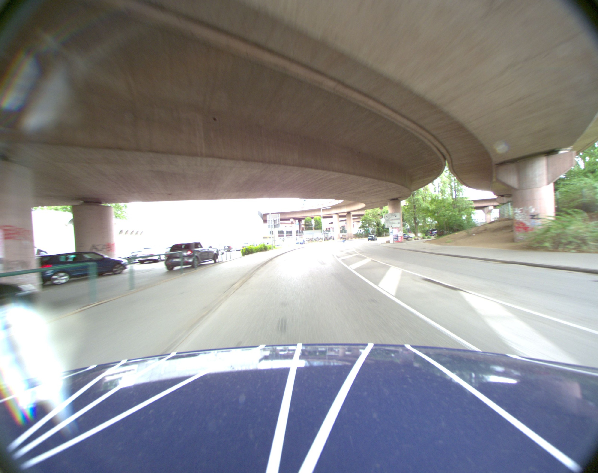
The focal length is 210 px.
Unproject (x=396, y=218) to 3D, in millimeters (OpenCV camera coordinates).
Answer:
(15140, -3154, 33056)

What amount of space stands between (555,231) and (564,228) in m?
0.37

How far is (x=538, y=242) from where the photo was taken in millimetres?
13461

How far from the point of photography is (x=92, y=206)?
13358 mm

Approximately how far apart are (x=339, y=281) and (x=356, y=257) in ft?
28.1

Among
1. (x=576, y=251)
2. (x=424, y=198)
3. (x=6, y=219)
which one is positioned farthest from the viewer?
(x=424, y=198)

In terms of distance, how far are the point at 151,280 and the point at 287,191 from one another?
38.5 ft

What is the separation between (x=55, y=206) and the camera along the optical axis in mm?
13628

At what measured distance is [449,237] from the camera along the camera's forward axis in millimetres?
27044

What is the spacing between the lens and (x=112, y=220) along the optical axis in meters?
14.1

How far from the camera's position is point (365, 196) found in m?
26.7

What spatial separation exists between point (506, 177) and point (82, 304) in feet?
81.4

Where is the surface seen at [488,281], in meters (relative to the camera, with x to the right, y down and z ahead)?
(6.20, 1.40, 6.91)

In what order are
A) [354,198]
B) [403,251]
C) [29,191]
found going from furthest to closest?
[354,198]
[403,251]
[29,191]

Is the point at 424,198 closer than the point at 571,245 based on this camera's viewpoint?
No

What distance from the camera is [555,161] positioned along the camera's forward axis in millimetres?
14247

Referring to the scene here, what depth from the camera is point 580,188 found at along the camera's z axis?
1597cm

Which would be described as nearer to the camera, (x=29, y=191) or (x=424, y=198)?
(x=29, y=191)

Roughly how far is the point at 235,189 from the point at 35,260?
9820mm

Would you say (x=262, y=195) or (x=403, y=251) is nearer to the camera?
(x=262, y=195)

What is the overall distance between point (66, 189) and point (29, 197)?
3.90 meters

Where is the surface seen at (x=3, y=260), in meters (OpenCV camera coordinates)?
(-9.70, 0.72, 6.87)

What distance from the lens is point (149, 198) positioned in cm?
1435
